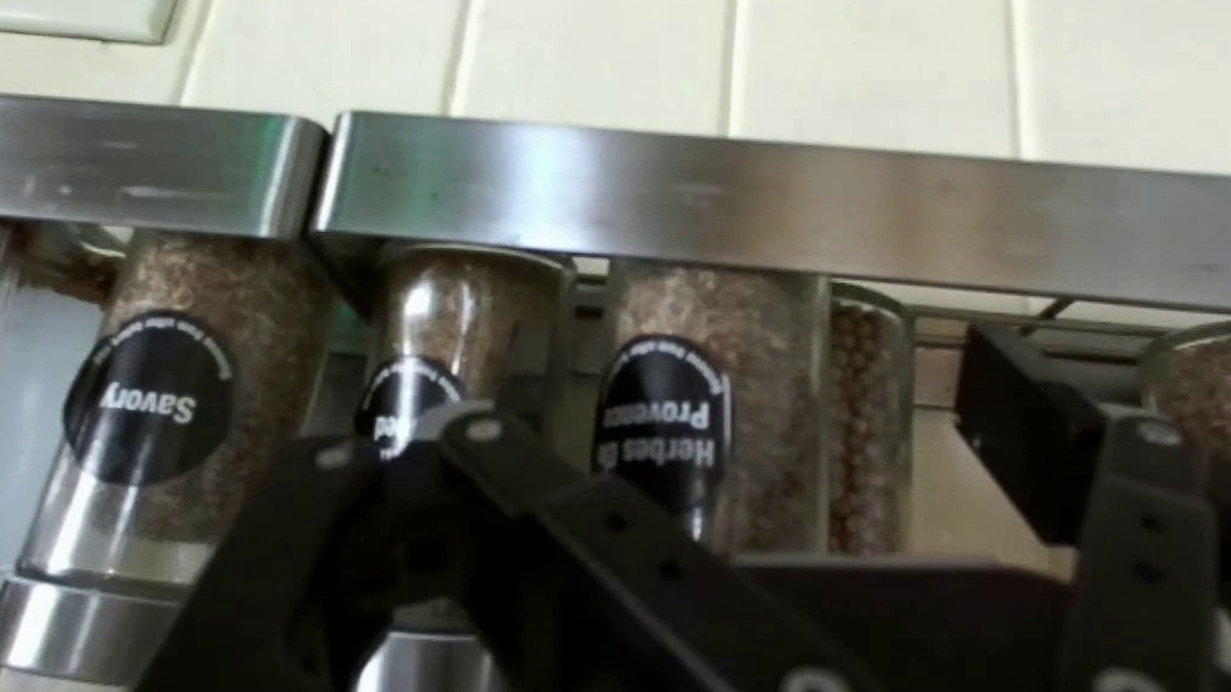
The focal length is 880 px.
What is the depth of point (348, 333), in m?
0.218
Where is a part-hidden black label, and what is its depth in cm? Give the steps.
Position in the image: (152, 393)
Opposite edges: (149, 312), (149, 483)
Span in the image = 483 − 312 = 171 px
True span ≈ 3.1 cm
Depth = focal length × true span / span in the image = 880 × 3.1 / 171 = 16.0 cm
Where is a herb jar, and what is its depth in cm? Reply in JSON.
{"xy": [867, 339], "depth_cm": 18.4}
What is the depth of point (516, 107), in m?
0.261
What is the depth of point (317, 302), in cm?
18.1
